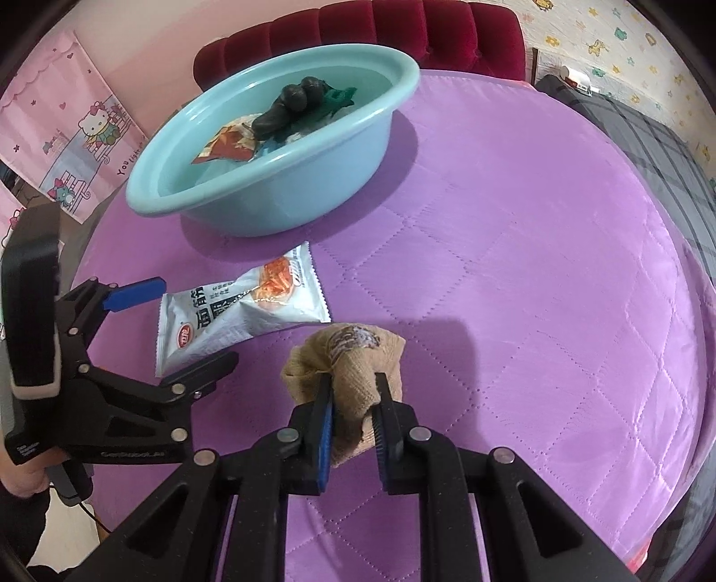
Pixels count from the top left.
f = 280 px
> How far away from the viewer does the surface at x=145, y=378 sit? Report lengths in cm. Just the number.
19.5
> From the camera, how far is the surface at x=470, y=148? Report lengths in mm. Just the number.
213
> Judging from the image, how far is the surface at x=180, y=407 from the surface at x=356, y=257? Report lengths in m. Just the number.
0.148
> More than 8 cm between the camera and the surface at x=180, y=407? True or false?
True.
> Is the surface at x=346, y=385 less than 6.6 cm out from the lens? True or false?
False.
